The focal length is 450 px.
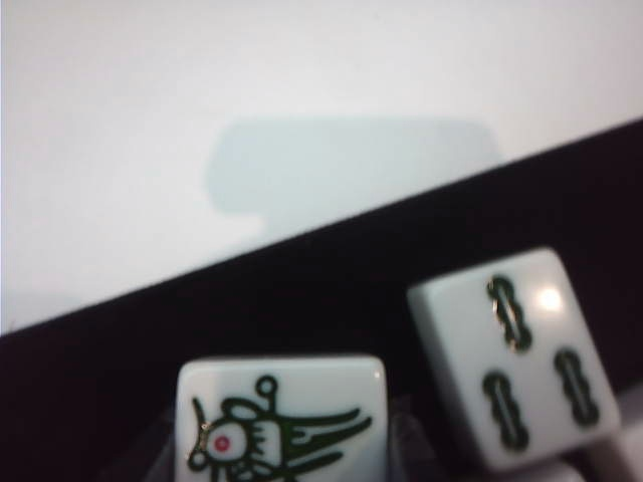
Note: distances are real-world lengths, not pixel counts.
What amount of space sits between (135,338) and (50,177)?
5.2cm

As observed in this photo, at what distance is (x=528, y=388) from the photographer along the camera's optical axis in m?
0.103

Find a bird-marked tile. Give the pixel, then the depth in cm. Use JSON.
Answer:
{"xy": [282, 423], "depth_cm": 9.6}

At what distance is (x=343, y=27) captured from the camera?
14.1 centimetres

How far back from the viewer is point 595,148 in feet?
0.451

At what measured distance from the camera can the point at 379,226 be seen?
0.129 metres

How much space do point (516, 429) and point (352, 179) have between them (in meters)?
0.076

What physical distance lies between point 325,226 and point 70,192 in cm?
7.1

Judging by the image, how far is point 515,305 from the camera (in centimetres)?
10.6

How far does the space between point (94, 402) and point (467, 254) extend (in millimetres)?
106

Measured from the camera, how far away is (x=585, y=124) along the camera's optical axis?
0.139 m

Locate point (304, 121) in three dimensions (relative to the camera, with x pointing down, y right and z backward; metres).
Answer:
(-0.036, -0.007, -0.135)

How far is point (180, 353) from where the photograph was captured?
12.0 centimetres

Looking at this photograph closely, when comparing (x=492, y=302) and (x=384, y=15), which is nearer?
(x=492, y=302)

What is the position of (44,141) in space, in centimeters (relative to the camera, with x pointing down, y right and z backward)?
(-2.9, -8.0, -12.9)

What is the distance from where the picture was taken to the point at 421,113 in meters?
0.137

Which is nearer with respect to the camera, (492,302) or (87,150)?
(492,302)
